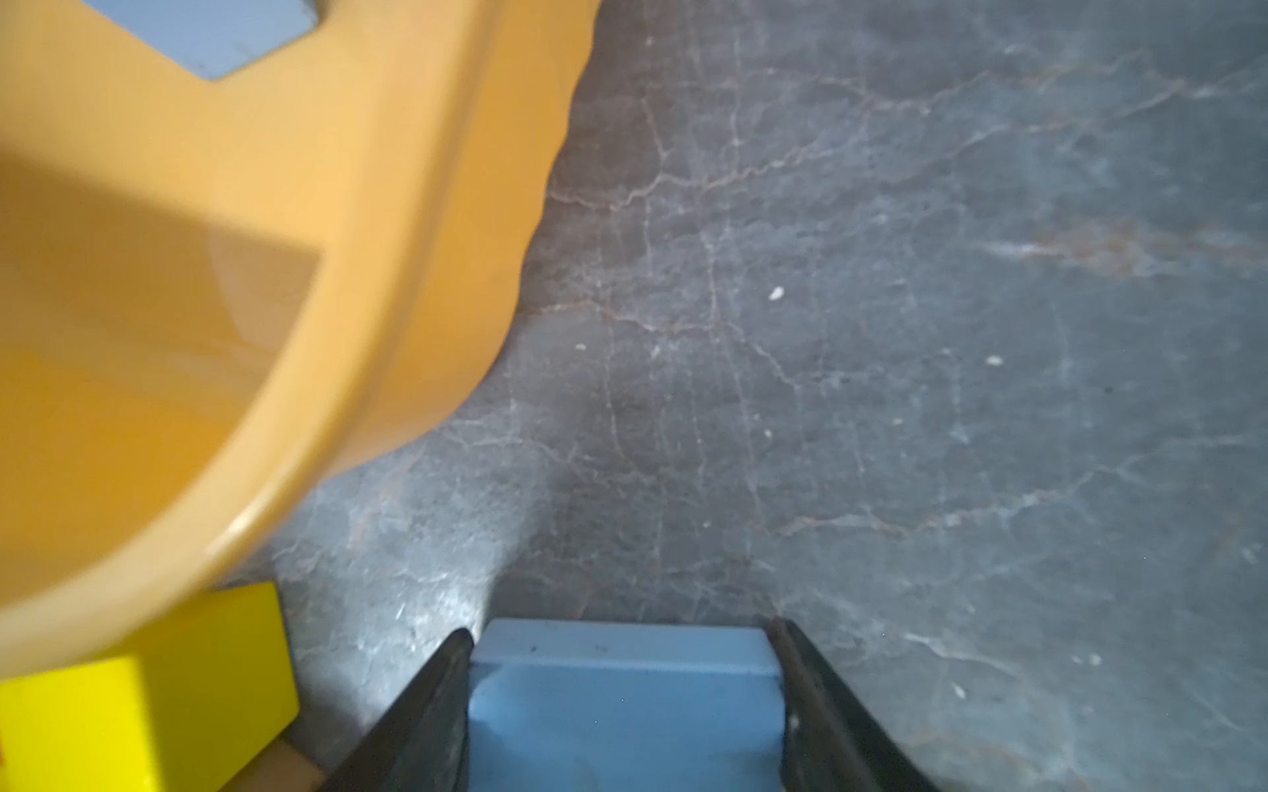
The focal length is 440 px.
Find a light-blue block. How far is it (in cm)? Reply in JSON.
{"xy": [614, 707], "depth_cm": 7.9}
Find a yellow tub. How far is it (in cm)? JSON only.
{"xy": [266, 235], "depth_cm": 9.9}
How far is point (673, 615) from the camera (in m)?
0.098
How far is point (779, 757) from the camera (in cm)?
8.0
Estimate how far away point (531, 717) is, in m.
0.079
